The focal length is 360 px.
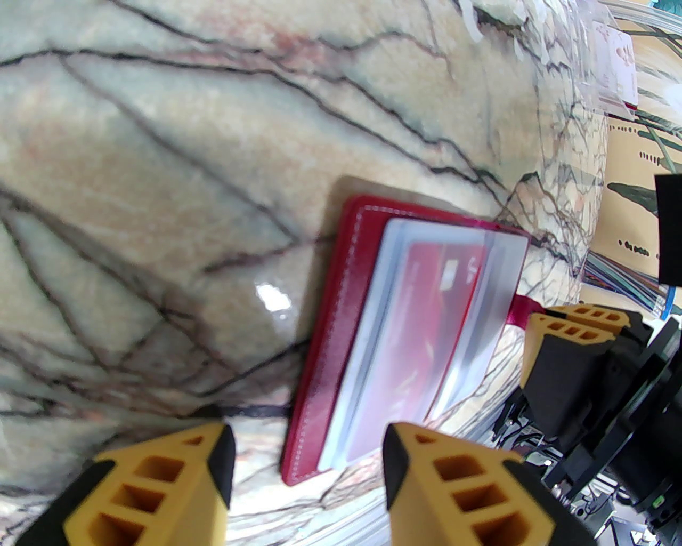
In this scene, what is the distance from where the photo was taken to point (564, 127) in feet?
0.68

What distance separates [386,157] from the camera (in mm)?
96

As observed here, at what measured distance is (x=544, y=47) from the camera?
155 mm

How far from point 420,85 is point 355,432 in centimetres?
12.1

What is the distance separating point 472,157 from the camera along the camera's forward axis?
0.408 ft

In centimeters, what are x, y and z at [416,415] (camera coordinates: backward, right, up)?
(-14.7, 4.9, -7.0)

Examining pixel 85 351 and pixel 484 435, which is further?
pixel 484 435

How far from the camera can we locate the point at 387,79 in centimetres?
8.7

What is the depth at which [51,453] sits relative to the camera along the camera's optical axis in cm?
5.9

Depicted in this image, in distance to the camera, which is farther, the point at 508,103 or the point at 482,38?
the point at 508,103

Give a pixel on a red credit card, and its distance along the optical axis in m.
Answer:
[421,342], 0.124 m

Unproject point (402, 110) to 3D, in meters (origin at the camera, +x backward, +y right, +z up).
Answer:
(-0.094, 0.027, 0.044)

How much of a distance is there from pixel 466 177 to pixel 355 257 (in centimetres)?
6.8

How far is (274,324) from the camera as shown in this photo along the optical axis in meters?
0.09

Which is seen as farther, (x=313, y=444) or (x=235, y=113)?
(x=313, y=444)

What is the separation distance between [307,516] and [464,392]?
110 millimetres

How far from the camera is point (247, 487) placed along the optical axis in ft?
0.34

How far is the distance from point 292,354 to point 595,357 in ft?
0.41
